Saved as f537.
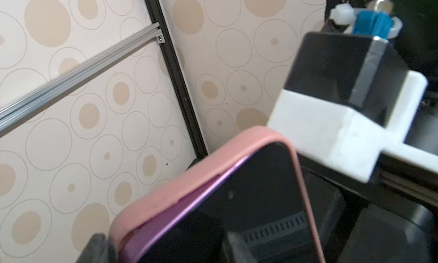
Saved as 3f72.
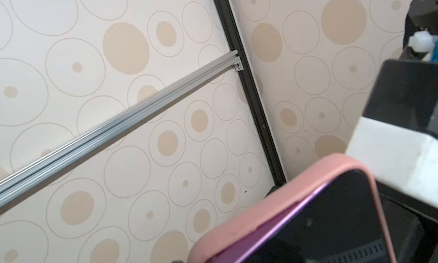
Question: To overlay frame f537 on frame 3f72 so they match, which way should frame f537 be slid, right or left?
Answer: right

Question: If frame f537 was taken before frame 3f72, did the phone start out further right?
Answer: no

